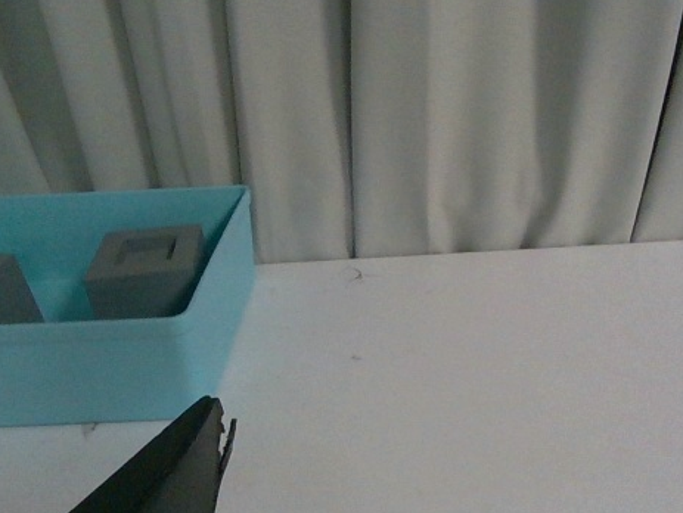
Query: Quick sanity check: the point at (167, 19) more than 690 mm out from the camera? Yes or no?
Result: no
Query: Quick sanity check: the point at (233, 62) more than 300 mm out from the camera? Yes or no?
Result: yes
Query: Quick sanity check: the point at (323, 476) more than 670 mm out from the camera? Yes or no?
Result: no
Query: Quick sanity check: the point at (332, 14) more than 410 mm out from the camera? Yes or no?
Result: yes
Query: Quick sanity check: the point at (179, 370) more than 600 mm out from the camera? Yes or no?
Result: no
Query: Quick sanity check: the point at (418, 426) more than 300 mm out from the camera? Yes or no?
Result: yes
